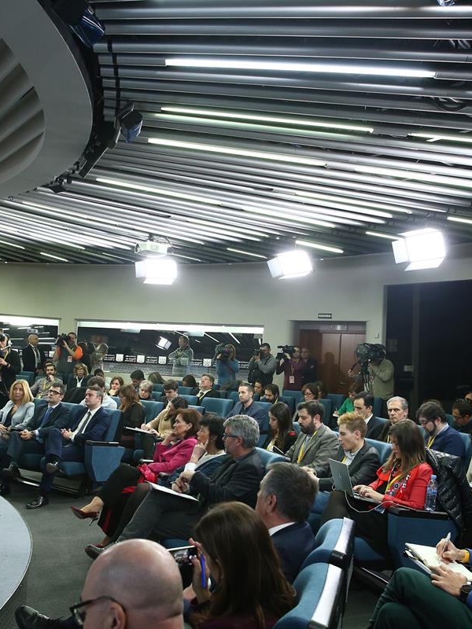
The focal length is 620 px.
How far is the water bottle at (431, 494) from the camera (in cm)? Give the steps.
Opposite edges: (433, 474), (429, 510)
Physical size ≈ 21.5 cm
Apparent size = √((433 − 429)² + (510 − 474)²) = 36 px
Depth = focal length × physical size / apparent size = 620 × 21.5 / 36 = 370.3 cm
